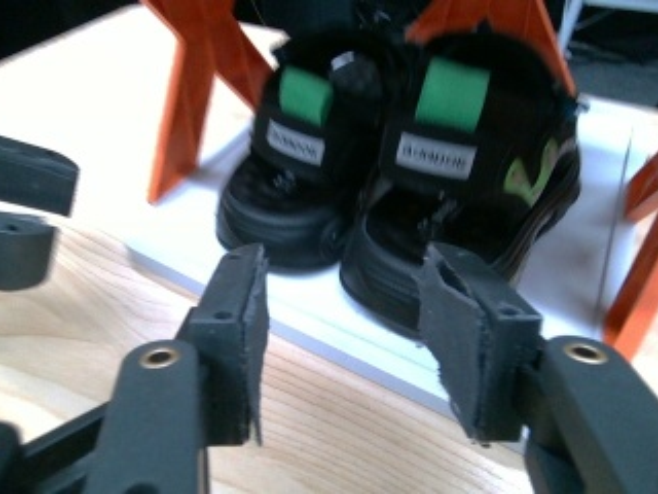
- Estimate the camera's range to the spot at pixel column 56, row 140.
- 321 millimeters
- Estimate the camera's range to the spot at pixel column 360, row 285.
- 184 millimeters
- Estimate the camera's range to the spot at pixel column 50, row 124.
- 338 millimeters
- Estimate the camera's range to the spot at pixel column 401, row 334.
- 192 millimeters
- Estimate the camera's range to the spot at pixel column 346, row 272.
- 191 millimeters
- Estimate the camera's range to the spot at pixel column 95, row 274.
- 231 millimeters
